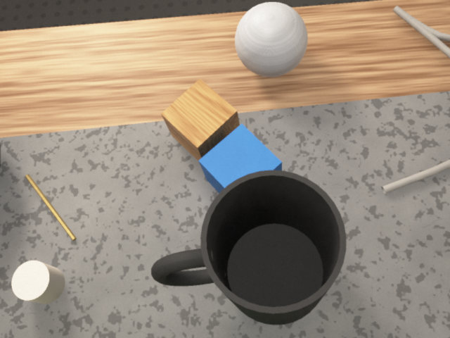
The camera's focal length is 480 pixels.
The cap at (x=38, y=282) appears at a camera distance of three hundred twenty-seven millimetres.
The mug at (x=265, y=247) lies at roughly three hundred forty-one millimetres from the camera.
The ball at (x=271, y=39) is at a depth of three hundred forty-eight millimetres.
